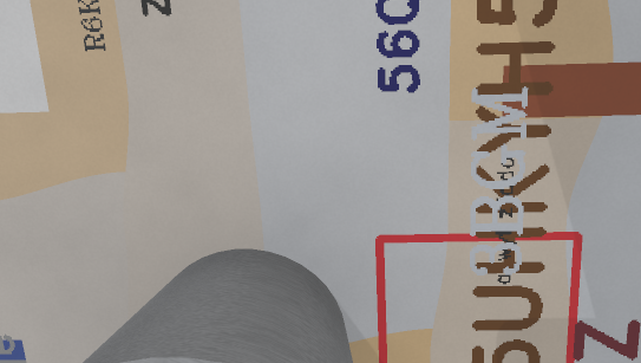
The image puts the cup @ (221,334) at a depth of seventeen centimetres.
The distance from the camera to pixel (453,336) is twenty-three centimetres.
The image puts pixel (638,334) at a depth of twenty-three centimetres.
